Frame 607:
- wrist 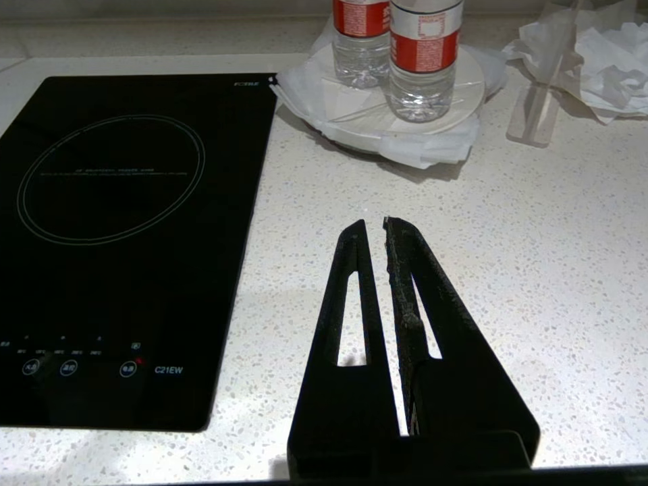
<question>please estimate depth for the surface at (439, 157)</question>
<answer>Approx. 39.1 centimetres</answer>
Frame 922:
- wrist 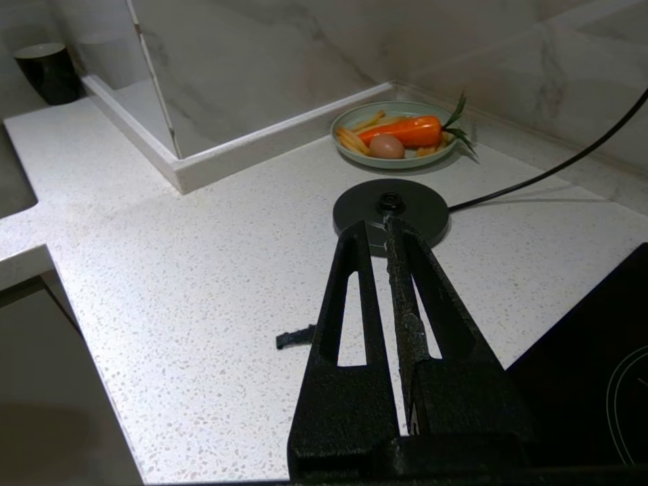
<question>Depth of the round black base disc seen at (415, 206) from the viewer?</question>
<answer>Approx. 51.4 centimetres</answer>
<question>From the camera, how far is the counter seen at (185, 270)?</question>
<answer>Approx. 48.9 centimetres</answer>
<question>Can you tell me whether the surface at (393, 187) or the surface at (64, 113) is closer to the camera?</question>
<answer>The surface at (393, 187)</answer>
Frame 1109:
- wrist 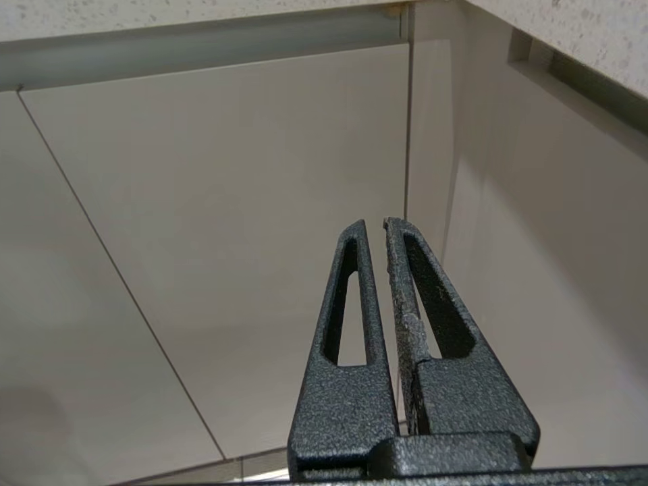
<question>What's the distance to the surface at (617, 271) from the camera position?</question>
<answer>Approx. 22.8 centimetres</answer>
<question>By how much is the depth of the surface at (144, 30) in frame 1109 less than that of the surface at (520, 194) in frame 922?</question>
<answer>21.5 centimetres</answer>
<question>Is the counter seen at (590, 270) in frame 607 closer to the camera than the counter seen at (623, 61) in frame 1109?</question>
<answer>No</answer>
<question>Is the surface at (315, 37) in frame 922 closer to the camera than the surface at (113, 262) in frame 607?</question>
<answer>No</answer>
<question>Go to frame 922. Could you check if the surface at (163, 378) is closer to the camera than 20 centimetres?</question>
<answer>No</answer>
